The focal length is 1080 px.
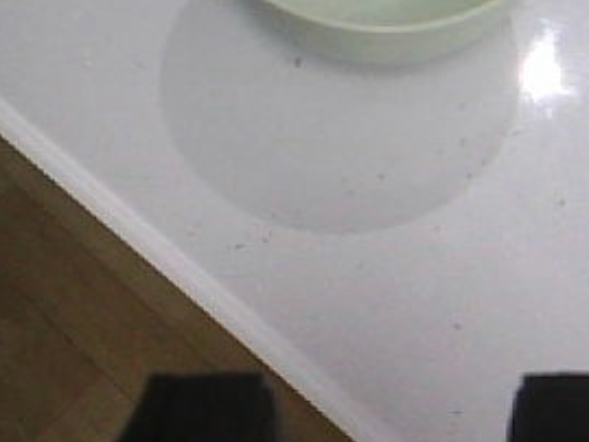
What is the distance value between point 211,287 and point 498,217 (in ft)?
0.341

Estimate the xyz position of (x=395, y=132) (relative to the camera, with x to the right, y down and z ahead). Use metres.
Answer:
(0.037, -0.033, 0.397)

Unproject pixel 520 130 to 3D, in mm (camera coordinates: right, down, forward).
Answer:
(84, -34, 394)

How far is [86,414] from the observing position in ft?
3.694

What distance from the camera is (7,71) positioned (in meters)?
0.416

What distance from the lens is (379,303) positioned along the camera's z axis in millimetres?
370

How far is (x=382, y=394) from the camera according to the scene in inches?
14.03

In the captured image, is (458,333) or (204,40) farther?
(204,40)

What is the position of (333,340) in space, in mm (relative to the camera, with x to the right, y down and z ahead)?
(13, 40, 365)

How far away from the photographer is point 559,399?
0.342 feet

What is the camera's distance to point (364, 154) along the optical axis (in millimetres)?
393

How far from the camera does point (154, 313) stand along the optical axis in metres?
1.166

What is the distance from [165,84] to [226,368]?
75.4 centimetres

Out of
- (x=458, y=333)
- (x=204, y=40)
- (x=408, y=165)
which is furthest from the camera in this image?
(x=204, y=40)

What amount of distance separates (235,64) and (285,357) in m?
0.117

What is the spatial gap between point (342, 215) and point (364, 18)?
80 mm

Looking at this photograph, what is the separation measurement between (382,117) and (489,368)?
102 mm

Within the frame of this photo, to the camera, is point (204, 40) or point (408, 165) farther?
point (204, 40)

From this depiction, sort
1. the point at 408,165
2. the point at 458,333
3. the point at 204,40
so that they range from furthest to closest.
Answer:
the point at 204,40
the point at 408,165
the point at 458,333

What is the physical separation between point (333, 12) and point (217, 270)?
4.32 inches

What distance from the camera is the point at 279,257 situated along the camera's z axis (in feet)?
1.242

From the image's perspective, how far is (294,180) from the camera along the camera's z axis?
0.390 metres
